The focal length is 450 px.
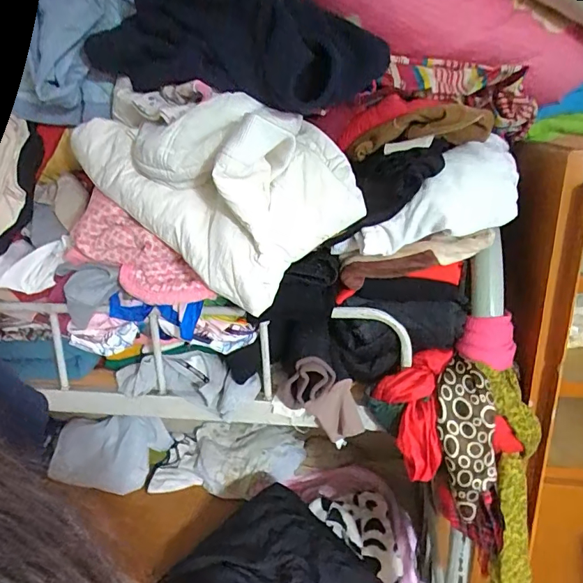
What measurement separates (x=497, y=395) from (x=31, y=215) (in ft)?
3.160

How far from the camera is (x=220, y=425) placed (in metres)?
1.912

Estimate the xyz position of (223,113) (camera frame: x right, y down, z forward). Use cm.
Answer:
(-10.4, -27.3, 69.8)

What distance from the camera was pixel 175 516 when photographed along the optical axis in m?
1.726

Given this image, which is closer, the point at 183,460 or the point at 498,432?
the point at 498,432

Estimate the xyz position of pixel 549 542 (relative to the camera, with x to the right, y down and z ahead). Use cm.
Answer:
(72.0, 70.3, 127.2)

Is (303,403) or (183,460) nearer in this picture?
(303,403)

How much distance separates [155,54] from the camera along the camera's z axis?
794mm

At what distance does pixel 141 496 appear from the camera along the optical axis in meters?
1.805

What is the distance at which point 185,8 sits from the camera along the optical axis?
72.9 centimetres

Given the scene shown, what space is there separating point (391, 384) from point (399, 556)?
83.2 centimetres

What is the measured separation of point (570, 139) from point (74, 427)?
200.2 centimetres

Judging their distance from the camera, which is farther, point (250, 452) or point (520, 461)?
point (250, 452)

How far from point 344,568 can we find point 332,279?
891 mm

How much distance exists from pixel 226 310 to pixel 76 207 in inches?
18.27

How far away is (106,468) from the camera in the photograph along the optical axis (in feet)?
6.264

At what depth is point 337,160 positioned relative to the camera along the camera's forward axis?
28.93 inches

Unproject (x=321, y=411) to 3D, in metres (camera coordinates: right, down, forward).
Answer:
(0.052, 0.209, 0.791)

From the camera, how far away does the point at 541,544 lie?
1.284 meters

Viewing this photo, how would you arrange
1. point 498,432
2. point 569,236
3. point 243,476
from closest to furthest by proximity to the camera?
1. point 569,236
2. point 498,432
3. point 243,476

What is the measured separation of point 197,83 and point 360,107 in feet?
0.877

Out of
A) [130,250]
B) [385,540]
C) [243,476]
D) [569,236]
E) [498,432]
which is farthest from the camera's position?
[243,476]

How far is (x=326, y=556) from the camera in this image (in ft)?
4.101
